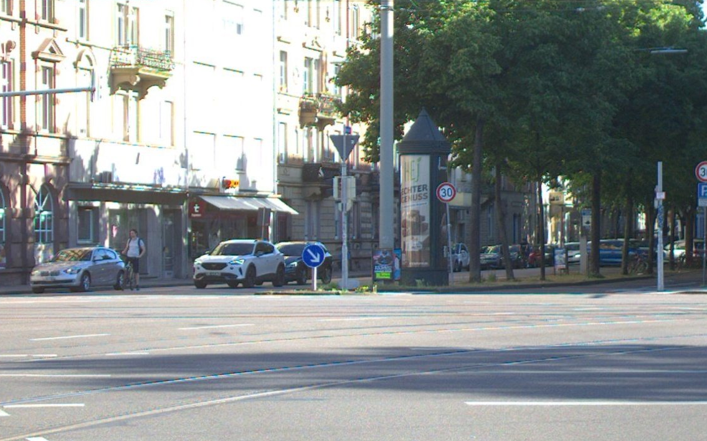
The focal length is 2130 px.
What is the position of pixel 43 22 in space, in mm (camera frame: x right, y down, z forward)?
(-10684, -6789, 73819)

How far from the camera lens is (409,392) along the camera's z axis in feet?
59.0

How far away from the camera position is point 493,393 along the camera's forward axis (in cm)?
1794

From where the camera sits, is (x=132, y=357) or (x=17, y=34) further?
(x=17, y=34)

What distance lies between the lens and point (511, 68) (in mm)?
66645

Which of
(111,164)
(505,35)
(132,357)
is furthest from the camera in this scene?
(111,164)

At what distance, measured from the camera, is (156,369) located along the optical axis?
20301 millimetres

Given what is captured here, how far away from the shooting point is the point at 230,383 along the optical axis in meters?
18.7

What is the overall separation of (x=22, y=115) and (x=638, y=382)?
55.2 metres

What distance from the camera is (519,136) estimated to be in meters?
74.2

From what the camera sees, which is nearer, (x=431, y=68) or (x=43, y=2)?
(x=431, y=68)

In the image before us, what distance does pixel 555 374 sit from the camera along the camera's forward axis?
19.9 meters

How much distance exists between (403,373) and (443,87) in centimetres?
4926

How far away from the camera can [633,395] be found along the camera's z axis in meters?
18.1

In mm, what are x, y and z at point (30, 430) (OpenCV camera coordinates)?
(-2194, 1425, 14539)

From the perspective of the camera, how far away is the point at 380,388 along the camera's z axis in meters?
18.3

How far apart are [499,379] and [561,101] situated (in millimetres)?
49641

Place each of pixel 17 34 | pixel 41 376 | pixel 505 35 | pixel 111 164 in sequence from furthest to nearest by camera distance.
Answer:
pixel 111 164 → pixel 17 34 → pixel 505 35 → pixel 41 376

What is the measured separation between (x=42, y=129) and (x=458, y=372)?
54979 millimetres

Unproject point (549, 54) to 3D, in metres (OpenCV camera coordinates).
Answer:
(6.29, -5.30, 68.43)

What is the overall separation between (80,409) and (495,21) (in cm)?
5270

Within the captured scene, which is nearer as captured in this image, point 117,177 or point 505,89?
point 505,89

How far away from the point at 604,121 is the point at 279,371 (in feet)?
165
